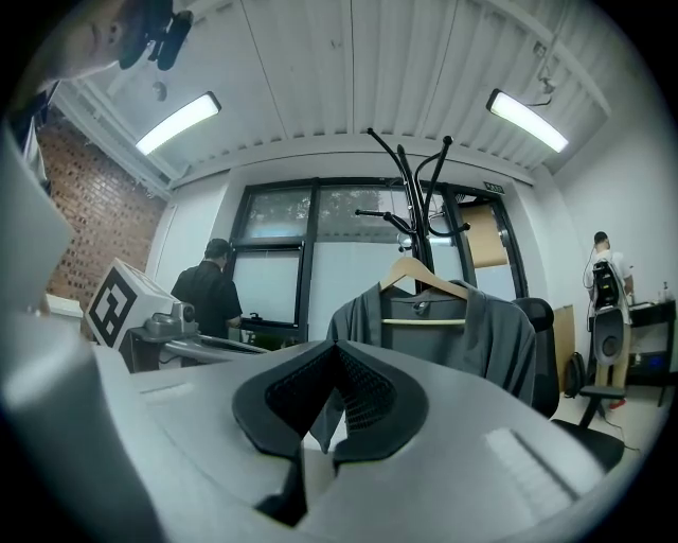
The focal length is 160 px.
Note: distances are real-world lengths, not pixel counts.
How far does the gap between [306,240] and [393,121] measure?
1.583m

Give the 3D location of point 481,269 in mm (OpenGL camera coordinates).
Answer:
(1686, -36, -1510)

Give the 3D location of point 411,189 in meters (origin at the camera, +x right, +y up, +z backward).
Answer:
(0.223, 0.235, -0.433)

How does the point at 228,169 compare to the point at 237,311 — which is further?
the point at 228,169

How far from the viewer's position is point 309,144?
1.504 m

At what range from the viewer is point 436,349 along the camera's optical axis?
0.850ft

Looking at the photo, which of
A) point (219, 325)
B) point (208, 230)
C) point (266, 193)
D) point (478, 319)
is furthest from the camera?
point (266, 193)

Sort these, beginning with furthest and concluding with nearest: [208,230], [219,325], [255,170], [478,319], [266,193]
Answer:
[266,193] > [255,170] > [208,230] > [219,325] > [478,319]

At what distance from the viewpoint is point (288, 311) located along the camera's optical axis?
1.494 meters

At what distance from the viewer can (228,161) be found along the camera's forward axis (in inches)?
61.23

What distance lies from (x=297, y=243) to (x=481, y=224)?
7.646 feet

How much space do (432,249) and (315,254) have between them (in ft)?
4.306

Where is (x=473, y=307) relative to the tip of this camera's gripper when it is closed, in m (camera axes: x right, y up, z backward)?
(0.238, -0.016, -0.115)

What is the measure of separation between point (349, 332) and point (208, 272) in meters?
1.077

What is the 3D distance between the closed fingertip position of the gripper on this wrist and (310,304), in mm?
1538

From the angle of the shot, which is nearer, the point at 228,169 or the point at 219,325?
the point at 219,325

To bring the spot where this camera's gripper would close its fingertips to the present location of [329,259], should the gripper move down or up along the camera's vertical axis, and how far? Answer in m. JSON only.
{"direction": "up", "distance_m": 0.133}

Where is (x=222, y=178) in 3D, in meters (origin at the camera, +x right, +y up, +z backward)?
(-1.453, 1.112, -1.610)

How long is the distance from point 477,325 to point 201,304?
1323mm

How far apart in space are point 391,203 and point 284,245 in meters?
1.360

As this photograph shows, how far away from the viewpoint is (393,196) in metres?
1.859

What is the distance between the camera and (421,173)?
167.2 centimetres

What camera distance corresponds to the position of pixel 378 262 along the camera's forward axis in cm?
165.1

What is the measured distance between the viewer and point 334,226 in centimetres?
180.8

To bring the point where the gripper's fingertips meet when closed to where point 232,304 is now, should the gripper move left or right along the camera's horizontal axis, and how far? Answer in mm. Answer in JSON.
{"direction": "left", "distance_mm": 720}

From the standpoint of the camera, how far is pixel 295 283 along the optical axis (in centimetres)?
156.7

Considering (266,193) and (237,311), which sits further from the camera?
(266,193)
